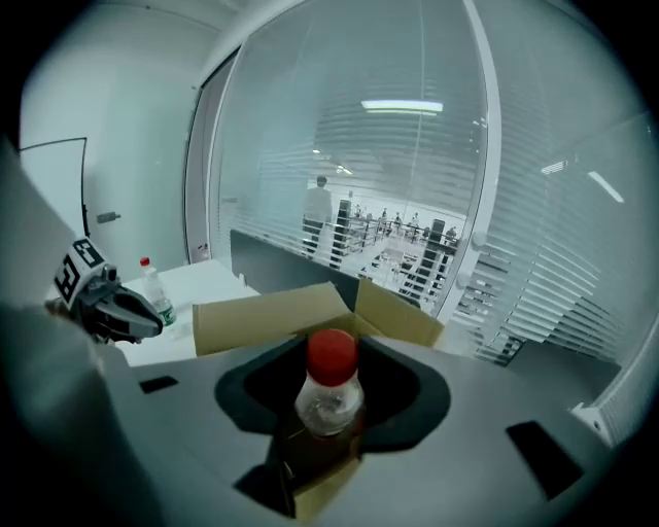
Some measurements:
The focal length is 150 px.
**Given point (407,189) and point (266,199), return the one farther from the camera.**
point (266,199)

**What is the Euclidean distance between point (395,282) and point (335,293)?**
17.2 cm

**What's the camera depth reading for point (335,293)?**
36.4 cm

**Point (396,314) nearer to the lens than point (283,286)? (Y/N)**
Y

